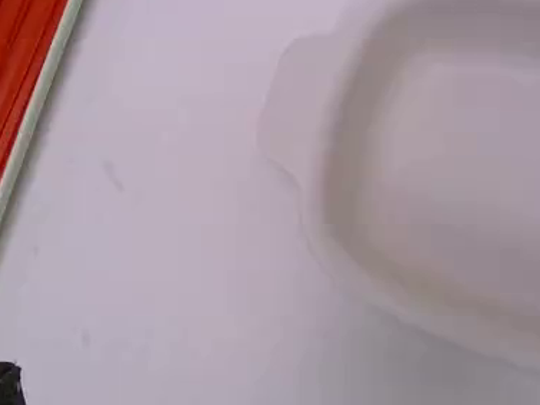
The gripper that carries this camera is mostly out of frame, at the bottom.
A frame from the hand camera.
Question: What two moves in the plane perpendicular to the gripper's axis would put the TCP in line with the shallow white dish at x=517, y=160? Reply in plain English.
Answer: Move the gripper 9.7 centimetres to the right and 2.5 centimetres down.

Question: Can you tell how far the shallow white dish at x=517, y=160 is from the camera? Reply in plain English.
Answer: Somewhere near 24.7 centimetres.

